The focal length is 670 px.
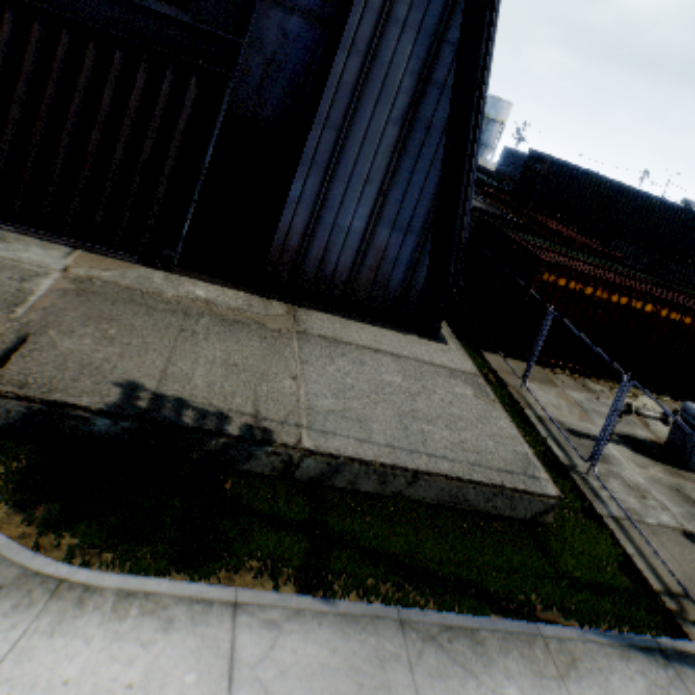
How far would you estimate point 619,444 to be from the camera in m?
15.2

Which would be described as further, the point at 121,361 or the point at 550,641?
the point at 121,361

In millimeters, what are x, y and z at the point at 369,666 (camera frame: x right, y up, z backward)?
(310, -3172, -7552)

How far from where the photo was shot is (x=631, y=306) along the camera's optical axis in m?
18.4

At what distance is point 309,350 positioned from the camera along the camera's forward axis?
524 inches

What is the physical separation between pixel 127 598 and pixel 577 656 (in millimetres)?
5163

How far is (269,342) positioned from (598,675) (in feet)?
25.1

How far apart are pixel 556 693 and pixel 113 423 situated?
6.27 meters

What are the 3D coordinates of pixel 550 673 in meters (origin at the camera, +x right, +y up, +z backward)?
(2.39, -3.66, -8.14)

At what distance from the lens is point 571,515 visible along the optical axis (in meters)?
12.0

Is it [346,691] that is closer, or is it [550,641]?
[346,691]

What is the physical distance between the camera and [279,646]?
750 cm

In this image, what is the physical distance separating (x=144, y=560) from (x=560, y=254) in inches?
616

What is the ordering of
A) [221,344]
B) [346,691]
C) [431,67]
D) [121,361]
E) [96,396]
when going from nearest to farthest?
[346,691], [96,396], [121,361], [221,344], [431,67]

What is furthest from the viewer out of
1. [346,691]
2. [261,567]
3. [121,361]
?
[121,361]

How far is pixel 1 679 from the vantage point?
21.3 feet

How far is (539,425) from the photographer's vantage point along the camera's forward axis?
1480cm

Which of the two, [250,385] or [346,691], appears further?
[250,385]

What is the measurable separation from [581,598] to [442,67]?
10662 millimetres

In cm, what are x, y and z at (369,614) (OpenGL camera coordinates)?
(33, -292, -821)

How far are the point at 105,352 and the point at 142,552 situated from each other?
3.68m

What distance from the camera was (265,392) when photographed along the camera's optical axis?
11.2 m

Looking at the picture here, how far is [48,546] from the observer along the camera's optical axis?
26.8 feet
